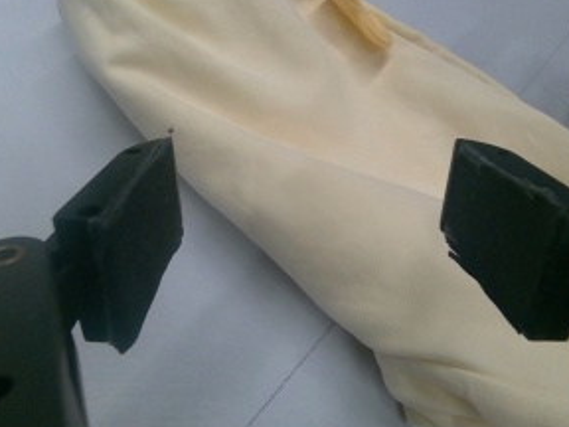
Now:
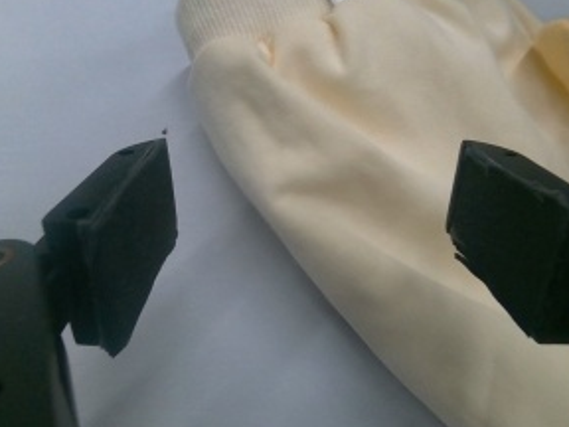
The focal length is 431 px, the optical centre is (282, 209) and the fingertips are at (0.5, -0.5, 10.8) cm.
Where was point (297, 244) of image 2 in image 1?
[136, 112]
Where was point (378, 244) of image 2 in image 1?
[205, 109]
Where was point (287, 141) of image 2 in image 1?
[117, 30]
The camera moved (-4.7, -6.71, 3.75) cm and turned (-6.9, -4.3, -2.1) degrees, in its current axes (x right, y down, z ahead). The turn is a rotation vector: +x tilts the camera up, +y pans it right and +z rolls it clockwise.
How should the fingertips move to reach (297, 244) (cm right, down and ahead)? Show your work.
Match in image 1: (136, 112)
Lens distortion: small
With the camera's turn undone = (136, 112) rotated by (6.9, 4.3, 2.1) degrees = (171, 54)
Parallax in y = 54 - 244 = -190 px
Pixels from centre = 54 - 209 = -155 px
Depth = (focal length * move down - pixels from centre * move ahead) / parallax = (431 * (-6.71) - (-155) * 3.75) / (-190) = (-2892.01 - (-581.25)) / (-190) = -2310.76 / (-190) = 12.2 cm
Right of the camera = (x - centre x) * depth / focal length = (297 - 282) * 12.2 / 431 = 0.4 cm
Down from the camera = (y - centre y) * depth / focal length = (244 - 209) * 12.2 / 431 = 1.0 cm
From the fingertips = (right, down, depth) - fingertips = (0.4, 1.0, 12.2) - (0.5, -0.5, 10.8) = (-0.1, 1.5, 1.4) cm
Would the fingertips close on that exact spot? maybe
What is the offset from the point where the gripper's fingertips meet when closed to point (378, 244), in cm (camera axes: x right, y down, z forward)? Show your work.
Match in image 1: (205, 109)
Lens distortion: small
With the camera's turn undone = (205, 109) rotated by (6.9, 4.3, 2.1) degrees = (241, 52)
Parallax in y = 52 - 244 = -192 px
Pixels from centre = 52 - 209 = -157 px
Depth = (focal length * move down - pixels from centre * move ahead) / parallax = (431 * (-6.71) - (-157) * 3.75) / (-192) = (-2892.01 - (-588.75)) / (-192) = -2303.26 / (-192) = 12.0 cm
Right of the camera = (x - centre x) * depth / focal length = (378 - 282) * 12.0 / 431 = 2.7 cm
Down from the camera = (y - centre y) * depth / focal length = (244 - 209) * 12.0 / 431 = 1.0 cm
From the fingertips = (right, down, depth) - fingertips = (2.7, 1.0, 12.0) - (0.5, -0.5, 10.8) = (2.2, 1.5, 1.2) cm
Would the fingertips close on that exact spot? maybe
